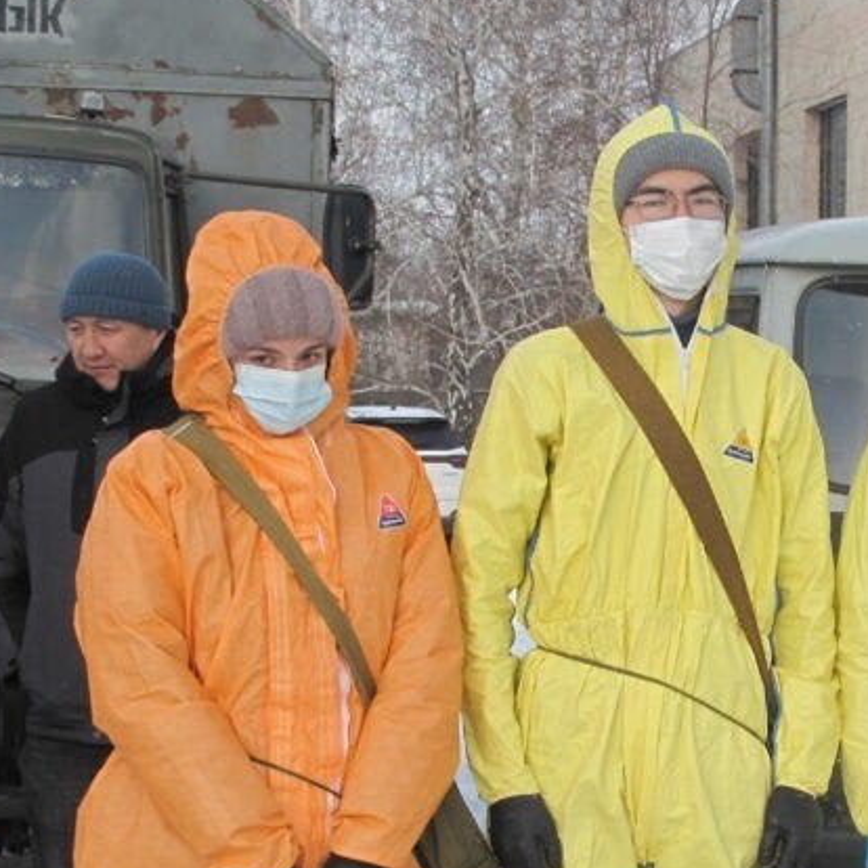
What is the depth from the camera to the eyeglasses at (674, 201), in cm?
417.2
